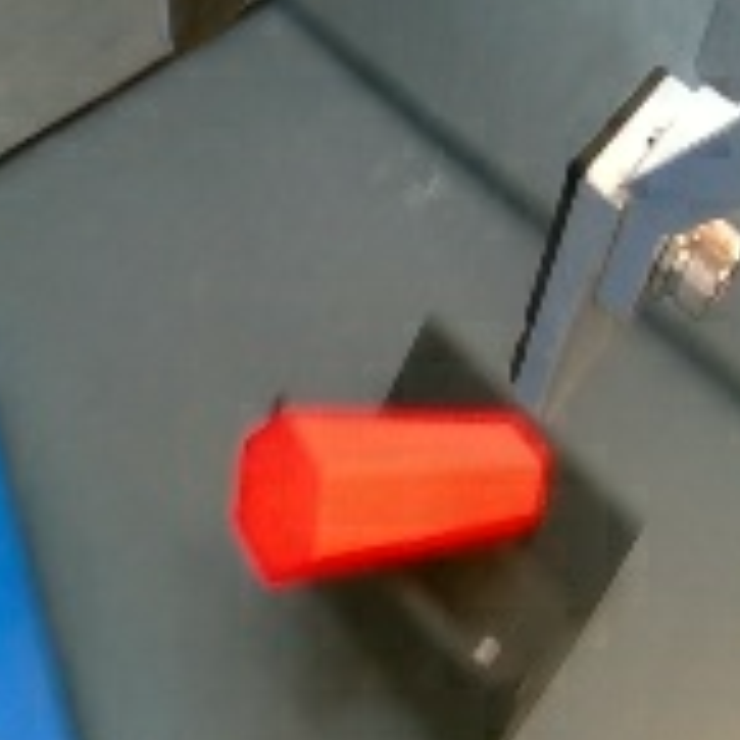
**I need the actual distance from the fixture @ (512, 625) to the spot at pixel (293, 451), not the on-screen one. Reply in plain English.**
~0.150 m

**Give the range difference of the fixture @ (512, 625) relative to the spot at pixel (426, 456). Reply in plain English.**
By about 0.064 m.

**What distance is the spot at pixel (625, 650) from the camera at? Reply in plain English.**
Looks like 0.360 m.

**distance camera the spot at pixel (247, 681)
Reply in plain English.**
Around 0.334 m.

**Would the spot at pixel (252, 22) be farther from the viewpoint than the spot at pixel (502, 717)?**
yes

